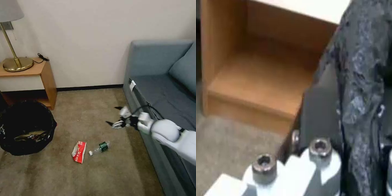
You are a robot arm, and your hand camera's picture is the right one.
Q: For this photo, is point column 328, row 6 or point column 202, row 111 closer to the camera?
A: point column 328, row 6
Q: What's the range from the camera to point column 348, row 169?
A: 90 millimetres
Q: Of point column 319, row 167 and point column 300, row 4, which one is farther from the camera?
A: point column 300, row 4
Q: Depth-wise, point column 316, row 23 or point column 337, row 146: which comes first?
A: point column 337, row 146
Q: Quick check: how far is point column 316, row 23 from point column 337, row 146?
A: 857 millimetres
